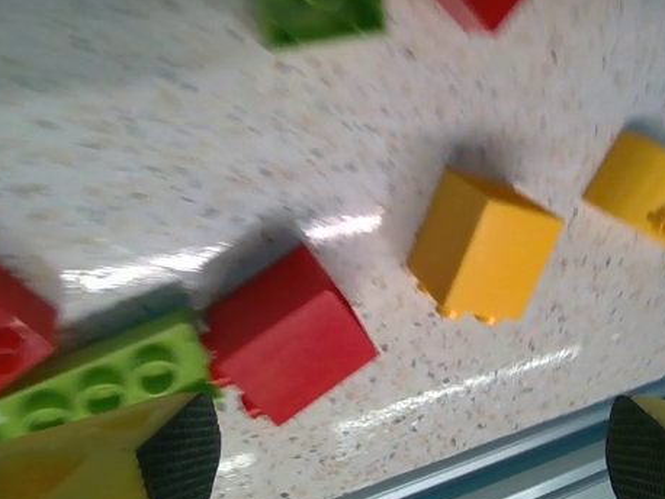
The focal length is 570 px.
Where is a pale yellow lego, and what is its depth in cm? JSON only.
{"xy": [484, 245], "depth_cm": 17.4}
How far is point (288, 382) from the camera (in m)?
0.166
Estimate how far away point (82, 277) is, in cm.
16.3
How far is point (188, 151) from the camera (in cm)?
16.1
